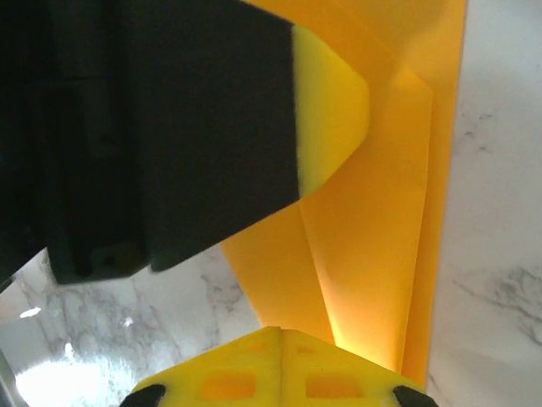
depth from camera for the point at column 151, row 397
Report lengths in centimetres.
6.0 cm
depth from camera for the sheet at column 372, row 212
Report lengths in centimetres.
11.2 cm
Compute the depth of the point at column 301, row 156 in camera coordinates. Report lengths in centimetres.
7.8 cm
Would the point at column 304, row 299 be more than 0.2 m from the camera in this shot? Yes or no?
No
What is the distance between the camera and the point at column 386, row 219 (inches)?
4.3 in
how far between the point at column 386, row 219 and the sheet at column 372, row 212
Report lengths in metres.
0.005 m
